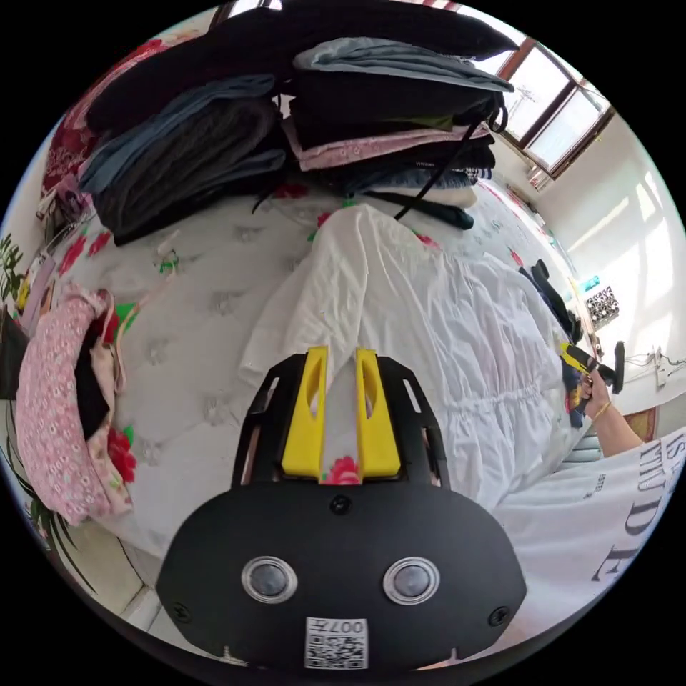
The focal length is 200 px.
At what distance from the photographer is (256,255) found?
380 mm

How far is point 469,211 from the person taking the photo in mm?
732

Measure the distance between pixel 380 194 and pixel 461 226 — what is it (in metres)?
0.336

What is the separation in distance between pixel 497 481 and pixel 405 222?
771 millimetres

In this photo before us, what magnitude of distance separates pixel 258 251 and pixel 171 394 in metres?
0.333

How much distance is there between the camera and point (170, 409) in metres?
0.254

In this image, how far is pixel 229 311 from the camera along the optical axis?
33.2 cm

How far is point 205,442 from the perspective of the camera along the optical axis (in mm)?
257

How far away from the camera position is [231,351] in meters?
0.313

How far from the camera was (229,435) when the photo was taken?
0.893 feet

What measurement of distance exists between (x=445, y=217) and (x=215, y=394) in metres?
0.858

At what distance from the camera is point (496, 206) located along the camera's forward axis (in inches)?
38.02

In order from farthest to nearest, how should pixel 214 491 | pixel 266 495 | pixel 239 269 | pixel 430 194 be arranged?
pixel 430 194, pixel 239 269, pixel 214 491, pixel 266 495

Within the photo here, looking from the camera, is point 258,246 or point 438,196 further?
point 438,196

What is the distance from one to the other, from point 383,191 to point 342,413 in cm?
65.4

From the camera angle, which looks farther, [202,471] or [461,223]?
[461,223]

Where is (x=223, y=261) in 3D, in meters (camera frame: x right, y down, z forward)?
(-0.261, -0.186, 0.358)

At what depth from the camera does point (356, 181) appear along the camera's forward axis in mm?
426

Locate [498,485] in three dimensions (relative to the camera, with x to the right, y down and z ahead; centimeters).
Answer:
(38.2, 34.2, 34.0)

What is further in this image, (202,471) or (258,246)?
(258,246)

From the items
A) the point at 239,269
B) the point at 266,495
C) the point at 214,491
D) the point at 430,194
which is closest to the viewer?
the point at 266,495

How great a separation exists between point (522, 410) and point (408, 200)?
74.4 centimetres

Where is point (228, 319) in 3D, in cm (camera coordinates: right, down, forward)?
(-21.4, -5.3, 32.7)
